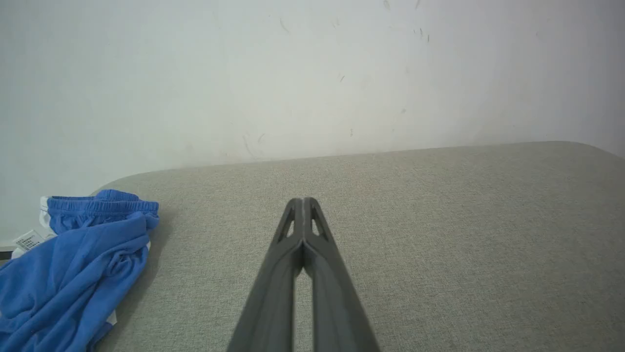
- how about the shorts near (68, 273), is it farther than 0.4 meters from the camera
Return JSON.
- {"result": false}
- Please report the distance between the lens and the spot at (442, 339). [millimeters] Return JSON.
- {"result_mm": 194}
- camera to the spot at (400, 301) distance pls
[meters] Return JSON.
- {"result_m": 0.217}
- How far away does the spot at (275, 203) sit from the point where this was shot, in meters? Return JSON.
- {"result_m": 0.342}
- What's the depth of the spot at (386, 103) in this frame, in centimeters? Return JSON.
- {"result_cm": 56.3}
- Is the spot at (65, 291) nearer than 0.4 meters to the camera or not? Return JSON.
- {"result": true}
